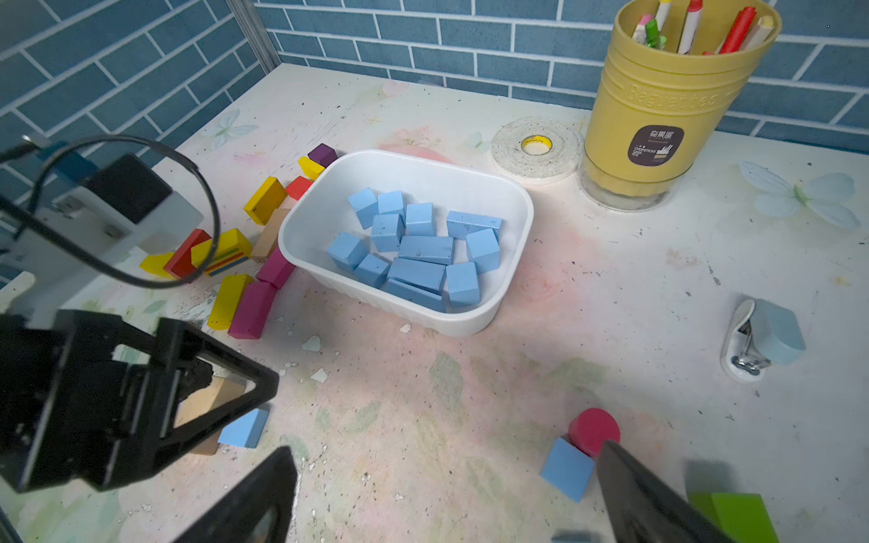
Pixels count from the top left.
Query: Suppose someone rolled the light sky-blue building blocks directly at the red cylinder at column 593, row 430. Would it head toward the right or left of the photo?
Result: right
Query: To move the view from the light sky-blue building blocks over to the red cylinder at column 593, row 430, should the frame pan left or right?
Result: right
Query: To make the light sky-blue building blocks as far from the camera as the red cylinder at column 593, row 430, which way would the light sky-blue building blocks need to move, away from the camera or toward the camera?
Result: toward the camera
